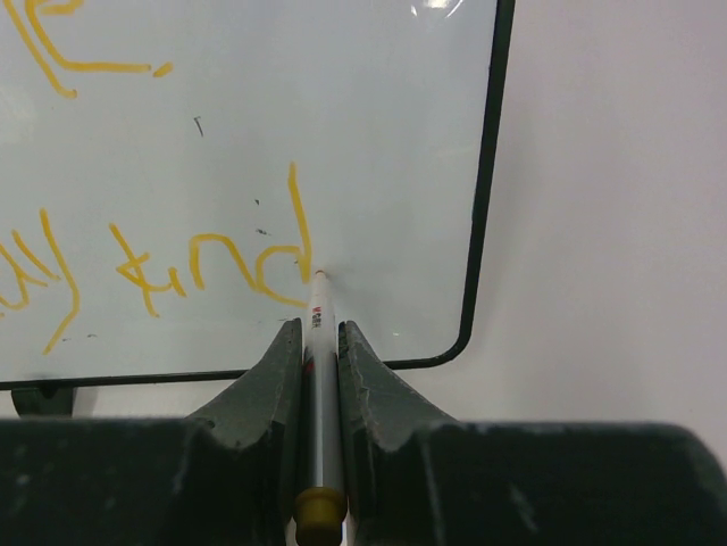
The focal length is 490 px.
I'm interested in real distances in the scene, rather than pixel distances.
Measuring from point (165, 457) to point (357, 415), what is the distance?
0.05 metres

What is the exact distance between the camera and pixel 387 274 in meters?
0.23

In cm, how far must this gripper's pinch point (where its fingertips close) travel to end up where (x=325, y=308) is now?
1.8

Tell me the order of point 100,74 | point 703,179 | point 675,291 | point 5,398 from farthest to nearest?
point 703,179 > point 675,291 > point 5,398 > point 100,74

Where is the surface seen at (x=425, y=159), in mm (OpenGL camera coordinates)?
(25, 47, -205)

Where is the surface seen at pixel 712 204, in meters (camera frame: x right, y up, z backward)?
(0.224, 0.044, -0.332)

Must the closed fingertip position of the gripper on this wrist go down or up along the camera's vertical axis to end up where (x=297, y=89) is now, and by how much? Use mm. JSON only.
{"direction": "up", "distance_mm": 87}

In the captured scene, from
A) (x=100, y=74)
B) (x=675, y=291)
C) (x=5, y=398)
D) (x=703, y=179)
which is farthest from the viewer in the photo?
(x=703, y=179)

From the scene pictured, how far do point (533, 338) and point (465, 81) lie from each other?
0.16 meters

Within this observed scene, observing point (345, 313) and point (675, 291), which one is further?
point (675, 291)

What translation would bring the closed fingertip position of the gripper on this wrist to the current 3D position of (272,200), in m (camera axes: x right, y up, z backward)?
(-0.026, 0.048, -0.059)

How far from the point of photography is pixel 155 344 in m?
0.24

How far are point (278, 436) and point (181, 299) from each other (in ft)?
0.59

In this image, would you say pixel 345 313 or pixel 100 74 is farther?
pixel 345 313

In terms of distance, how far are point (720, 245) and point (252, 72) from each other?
0.30 metres

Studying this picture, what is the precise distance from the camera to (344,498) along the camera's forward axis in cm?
7.9

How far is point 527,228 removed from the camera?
316 millimetres

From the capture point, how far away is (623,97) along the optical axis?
359mm

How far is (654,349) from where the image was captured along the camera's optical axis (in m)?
0.29

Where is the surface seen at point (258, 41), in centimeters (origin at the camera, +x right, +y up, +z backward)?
(-3.8, 8.3, -17.3)

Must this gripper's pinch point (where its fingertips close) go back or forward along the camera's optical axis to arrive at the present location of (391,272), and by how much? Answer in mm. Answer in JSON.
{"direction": "forward", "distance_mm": 85}

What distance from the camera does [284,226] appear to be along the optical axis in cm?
21.5

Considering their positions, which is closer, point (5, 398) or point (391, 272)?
point (391, 272)

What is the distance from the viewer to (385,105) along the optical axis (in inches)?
7.52

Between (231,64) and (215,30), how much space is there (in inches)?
0.48

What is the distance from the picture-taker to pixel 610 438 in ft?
0.12

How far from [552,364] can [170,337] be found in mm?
210
